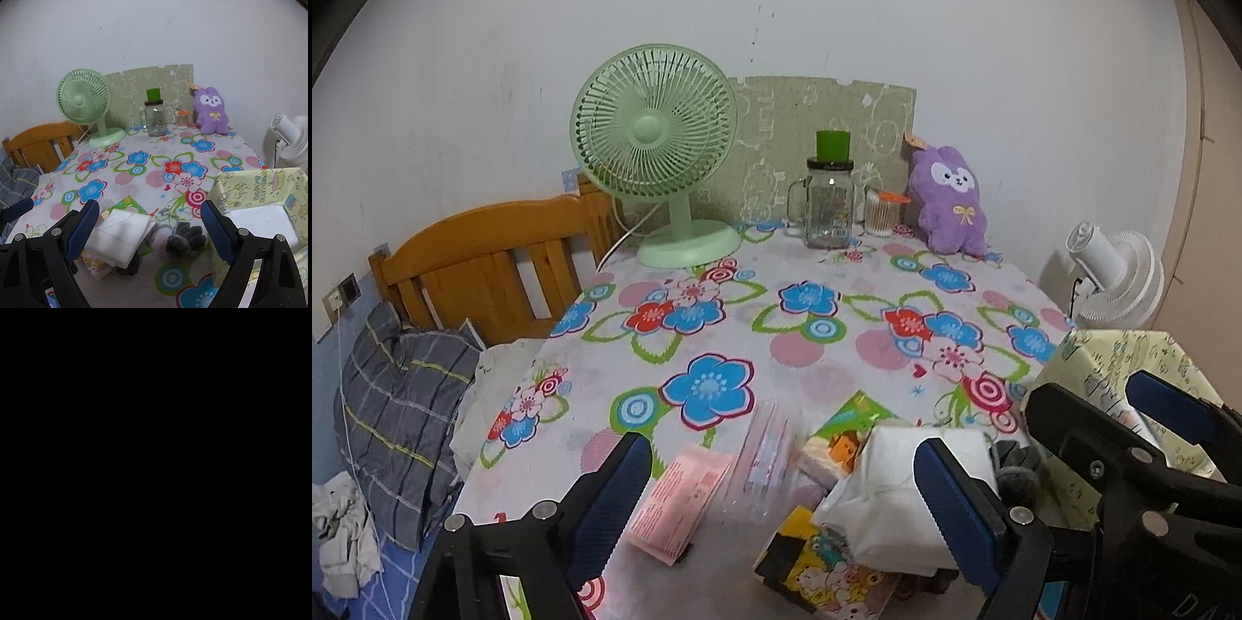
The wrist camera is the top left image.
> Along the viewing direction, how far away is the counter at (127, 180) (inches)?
Somewhere near 14.3 inches.
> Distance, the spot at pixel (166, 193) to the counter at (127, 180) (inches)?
Roughly 4.4 inches in a straight line.
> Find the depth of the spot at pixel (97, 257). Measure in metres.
It's 0.137 metres away.
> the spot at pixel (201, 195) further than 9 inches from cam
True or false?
True
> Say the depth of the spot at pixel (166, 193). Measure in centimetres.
About 31.1 centimetres.
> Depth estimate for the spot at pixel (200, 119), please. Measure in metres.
Close to 0.550 metres.
